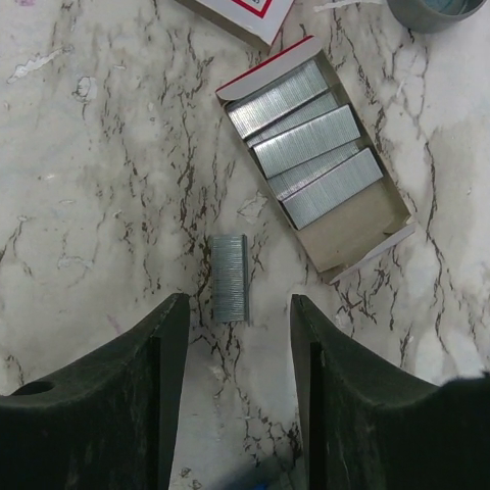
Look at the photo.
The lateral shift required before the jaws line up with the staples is 2.2 centimeters to the right.
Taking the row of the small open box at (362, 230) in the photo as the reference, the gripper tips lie below it.
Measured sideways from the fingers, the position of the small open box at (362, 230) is 4.5 centimeters to the right.
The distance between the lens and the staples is 15.2 centimeters.
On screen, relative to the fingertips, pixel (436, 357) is lower.
